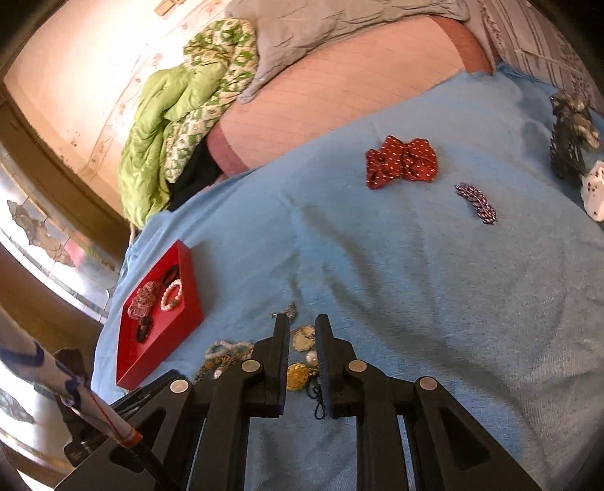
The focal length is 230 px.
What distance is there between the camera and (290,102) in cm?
44.6

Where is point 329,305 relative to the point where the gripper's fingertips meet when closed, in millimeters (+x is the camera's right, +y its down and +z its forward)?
(28, 4, 75)

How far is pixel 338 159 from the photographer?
34.9 cm

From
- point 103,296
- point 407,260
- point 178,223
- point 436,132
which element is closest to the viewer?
point 407,260

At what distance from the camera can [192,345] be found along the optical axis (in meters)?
0.281

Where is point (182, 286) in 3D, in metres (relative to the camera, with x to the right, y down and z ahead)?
(-0.174, 0.039, 0.317)

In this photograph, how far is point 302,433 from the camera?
0.142 m

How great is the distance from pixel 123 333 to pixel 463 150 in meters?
0.679

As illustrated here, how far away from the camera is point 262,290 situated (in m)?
0.266

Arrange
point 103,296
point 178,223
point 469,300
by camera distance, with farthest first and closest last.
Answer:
point 103,296 > point 178,223 > point 469,300

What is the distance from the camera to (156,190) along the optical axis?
67.7 centimetres

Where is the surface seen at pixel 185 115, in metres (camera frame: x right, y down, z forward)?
(-0.336, -0.433, 0.533)

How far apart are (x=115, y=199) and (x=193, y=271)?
114.0cm

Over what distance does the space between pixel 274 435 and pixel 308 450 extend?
0.034m

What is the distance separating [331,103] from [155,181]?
0.614 meters

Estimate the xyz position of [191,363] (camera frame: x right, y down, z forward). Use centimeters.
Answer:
(-14.0, 13.5, 25.9)

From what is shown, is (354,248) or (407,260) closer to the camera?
(407,260)

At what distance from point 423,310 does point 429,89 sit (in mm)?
500

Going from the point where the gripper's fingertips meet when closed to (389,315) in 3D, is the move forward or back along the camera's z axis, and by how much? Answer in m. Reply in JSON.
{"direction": "forward", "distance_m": 0.037}

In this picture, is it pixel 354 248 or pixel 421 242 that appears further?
pixel 354 248

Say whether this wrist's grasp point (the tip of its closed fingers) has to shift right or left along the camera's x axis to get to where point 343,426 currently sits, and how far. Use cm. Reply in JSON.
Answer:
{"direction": "right", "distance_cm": 3.1}

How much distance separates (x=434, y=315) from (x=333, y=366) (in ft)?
0.354

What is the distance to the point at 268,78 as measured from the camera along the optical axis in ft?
1.360

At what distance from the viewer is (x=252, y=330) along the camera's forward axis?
0.782 ft

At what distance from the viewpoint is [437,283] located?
156mm

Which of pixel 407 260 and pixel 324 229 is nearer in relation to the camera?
pixel 407 260

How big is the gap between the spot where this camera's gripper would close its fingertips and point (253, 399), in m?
0.065
